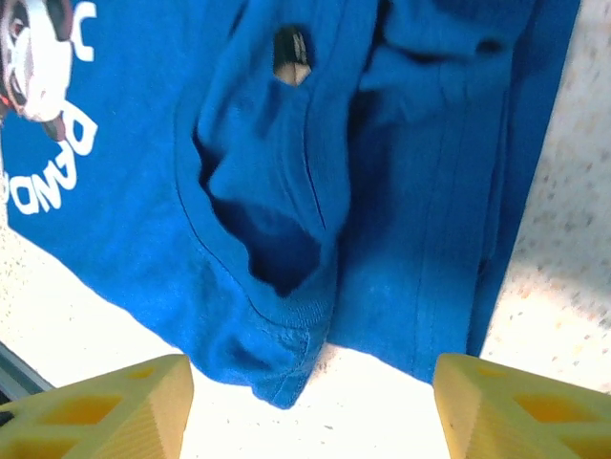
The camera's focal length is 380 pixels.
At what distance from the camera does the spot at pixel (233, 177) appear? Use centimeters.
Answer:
14.3cm
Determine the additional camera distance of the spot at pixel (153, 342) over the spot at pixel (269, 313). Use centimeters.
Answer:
9.5cm
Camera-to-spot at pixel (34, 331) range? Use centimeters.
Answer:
31.2cm
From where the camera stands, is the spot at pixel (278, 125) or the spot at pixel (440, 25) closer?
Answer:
the spot at pixel (440, 25)
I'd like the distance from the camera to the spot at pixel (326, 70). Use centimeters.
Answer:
13.0cm
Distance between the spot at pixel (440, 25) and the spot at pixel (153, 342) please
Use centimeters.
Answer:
22.1cm
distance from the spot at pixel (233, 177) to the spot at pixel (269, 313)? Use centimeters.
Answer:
5.3cm
